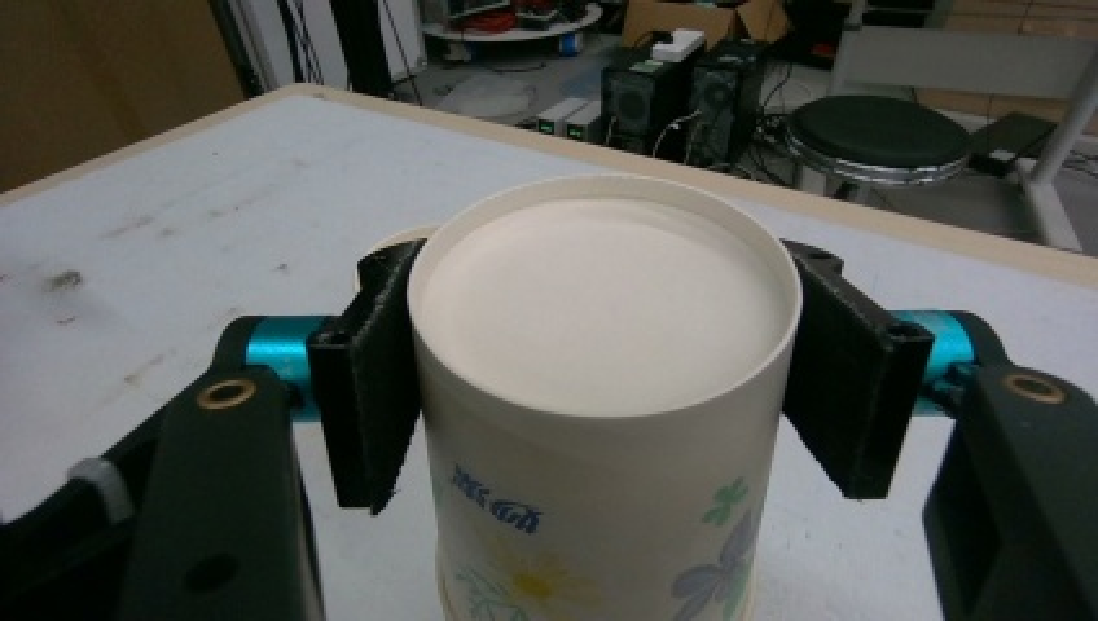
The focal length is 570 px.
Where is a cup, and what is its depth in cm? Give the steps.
Position in the image: (604, 291)
Endpoints: (423, 398), (780, 398)
Span in the image = 780 - 423 = 357 px
Physical span ≈ 5.3 cm
Depth = focal length * physical span / span in the image = 570 * 5.3 / 357 = 8.5 cm
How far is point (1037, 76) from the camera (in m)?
1.496
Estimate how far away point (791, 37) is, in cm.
266.8
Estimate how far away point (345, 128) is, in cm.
60.1
